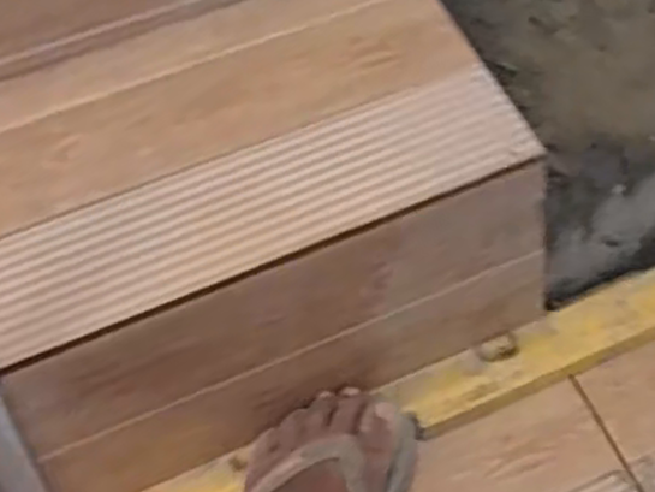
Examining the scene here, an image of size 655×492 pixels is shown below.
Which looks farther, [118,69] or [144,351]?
[118,69]

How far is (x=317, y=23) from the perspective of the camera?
2.395ft

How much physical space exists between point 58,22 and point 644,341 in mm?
520

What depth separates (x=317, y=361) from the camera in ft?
2.33

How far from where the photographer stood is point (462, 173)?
620 mm

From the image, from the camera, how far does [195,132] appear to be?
26.48 inches

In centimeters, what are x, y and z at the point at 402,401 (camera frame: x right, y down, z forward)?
(6.3, 12.7, 75.5)

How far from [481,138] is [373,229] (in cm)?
9.7

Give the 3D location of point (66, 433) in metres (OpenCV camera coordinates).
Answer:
(-0.172, 0.128, 0.656)

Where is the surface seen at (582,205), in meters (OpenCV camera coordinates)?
(0.196, -0.031, 0.699)

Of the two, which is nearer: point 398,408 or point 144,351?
point 144,351

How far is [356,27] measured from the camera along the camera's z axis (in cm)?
72.5

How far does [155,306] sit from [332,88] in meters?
0.21

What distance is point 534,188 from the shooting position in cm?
64.1

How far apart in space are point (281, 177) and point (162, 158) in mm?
82

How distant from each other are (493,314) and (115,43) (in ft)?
1.17

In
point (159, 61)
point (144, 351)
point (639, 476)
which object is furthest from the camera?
point (159, 61)

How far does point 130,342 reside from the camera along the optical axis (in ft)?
2.02

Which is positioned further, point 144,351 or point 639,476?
point 639,476

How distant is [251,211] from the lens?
0.63 metres

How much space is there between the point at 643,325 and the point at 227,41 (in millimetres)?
411

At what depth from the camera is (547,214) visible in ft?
2.28

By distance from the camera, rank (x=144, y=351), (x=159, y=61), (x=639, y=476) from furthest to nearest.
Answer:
(x=159, y=61), (x=639, y=476), (x=144, y=351)
